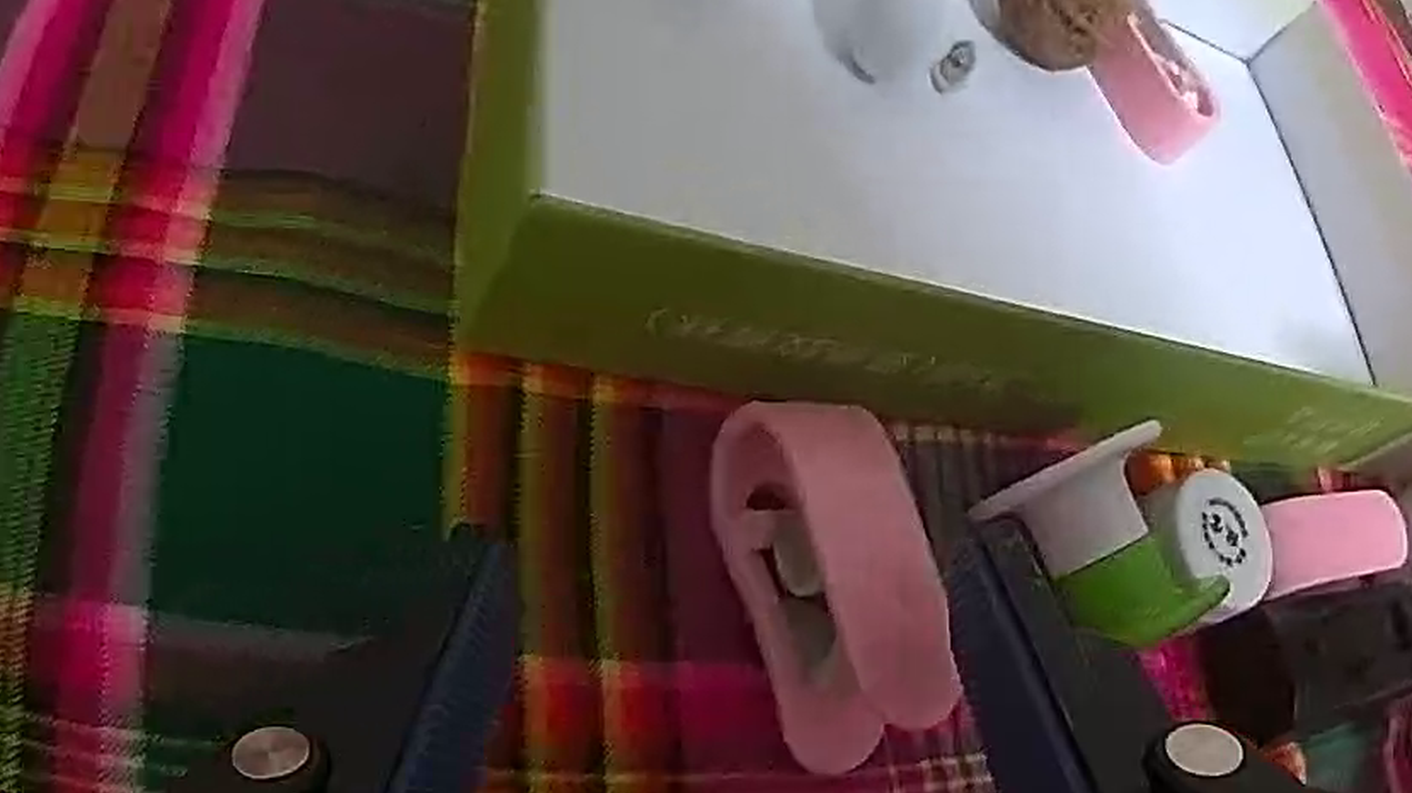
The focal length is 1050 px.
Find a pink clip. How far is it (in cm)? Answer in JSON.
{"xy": [840, 666], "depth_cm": 13.1}
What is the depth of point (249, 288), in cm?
13.1
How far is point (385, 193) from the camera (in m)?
0.148
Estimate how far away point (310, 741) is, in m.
0.078
